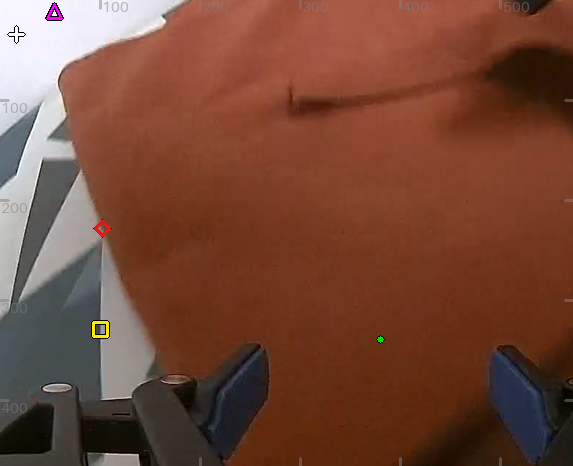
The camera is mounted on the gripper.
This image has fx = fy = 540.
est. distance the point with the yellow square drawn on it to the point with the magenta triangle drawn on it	38.0 cm.
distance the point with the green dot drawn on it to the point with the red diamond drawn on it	21.5 cm.
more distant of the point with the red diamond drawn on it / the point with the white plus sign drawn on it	The point with the white plus sign drawn on it.
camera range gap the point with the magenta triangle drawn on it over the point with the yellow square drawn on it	21.3 cm.
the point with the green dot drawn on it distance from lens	21.4 cm.
